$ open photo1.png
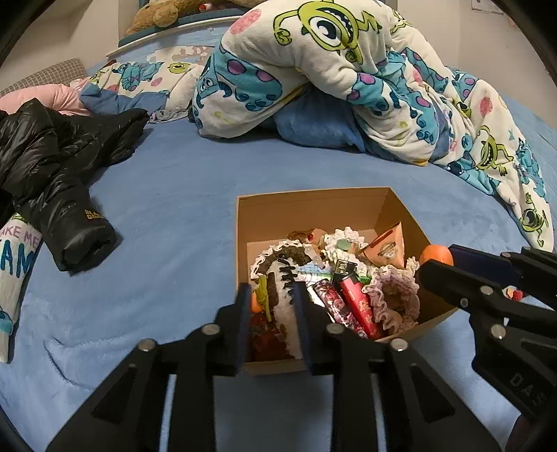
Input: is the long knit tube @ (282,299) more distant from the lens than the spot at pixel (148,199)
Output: Nope
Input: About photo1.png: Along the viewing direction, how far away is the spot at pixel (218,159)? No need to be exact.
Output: About 469 mm
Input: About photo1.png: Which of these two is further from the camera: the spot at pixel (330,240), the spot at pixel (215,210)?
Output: The spot at pixel (215,210)
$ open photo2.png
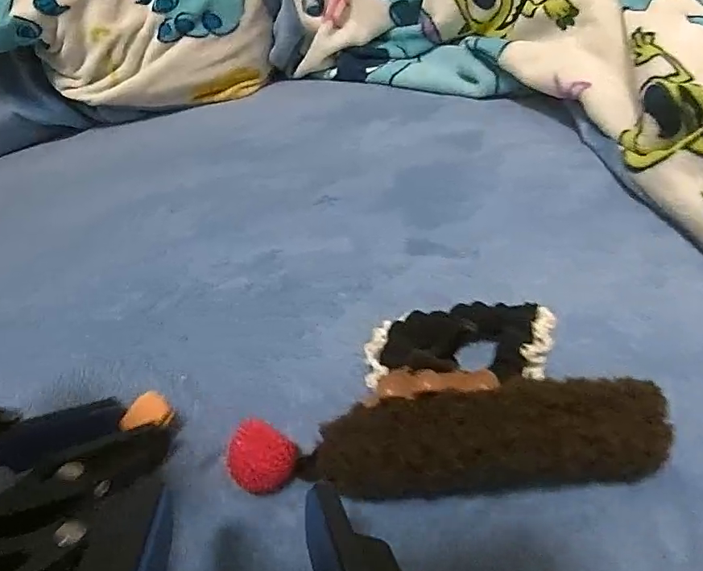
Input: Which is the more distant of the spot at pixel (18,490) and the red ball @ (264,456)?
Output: The red ball @ (264,456)
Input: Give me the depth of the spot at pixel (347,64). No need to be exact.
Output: About 476 mm
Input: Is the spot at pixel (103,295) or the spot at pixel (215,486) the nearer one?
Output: The spot at pixel (215,486)
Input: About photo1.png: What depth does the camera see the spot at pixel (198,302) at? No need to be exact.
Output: About 227 mm
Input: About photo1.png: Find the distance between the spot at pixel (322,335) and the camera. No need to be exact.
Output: About 78 mm
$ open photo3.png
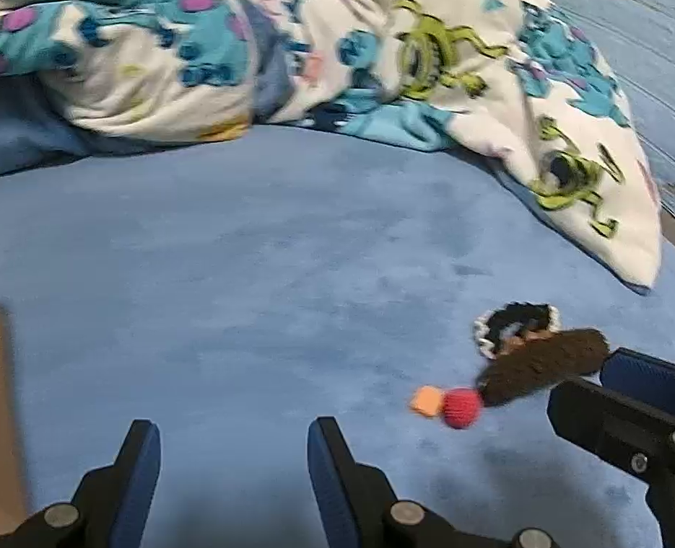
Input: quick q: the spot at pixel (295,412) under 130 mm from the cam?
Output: Nope
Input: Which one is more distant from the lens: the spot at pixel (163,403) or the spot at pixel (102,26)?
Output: The spot at pixel (102,26)
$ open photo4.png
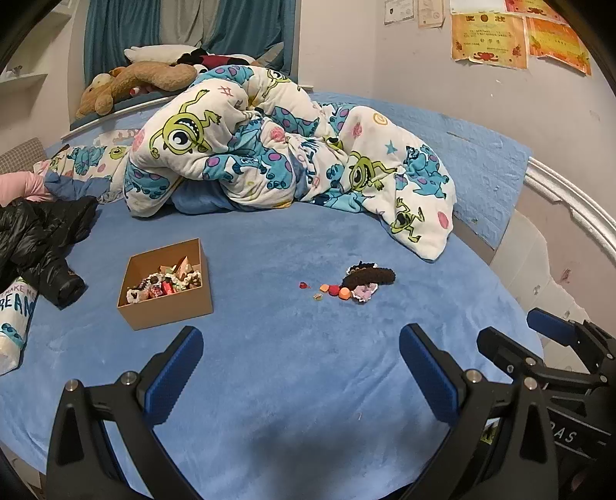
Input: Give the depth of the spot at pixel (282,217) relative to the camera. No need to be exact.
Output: About 763 mm
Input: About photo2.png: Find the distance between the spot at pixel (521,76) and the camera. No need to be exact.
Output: About 367 mm
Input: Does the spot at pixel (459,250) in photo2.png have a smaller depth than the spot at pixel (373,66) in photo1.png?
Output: Yep
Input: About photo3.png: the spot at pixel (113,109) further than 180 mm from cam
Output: Yep
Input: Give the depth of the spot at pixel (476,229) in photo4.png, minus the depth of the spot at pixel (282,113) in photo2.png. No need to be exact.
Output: 292 mm
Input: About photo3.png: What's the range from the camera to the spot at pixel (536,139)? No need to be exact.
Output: About 488 mm
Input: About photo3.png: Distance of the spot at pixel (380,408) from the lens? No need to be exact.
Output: About 264 mm
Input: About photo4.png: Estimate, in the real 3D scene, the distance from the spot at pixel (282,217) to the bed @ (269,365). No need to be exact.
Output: About 499 mm
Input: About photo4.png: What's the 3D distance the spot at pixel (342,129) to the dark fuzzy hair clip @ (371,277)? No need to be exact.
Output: About 634 mm
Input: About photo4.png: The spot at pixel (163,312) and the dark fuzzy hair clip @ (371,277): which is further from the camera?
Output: The dark fuzzy hair clip @ (371,277)
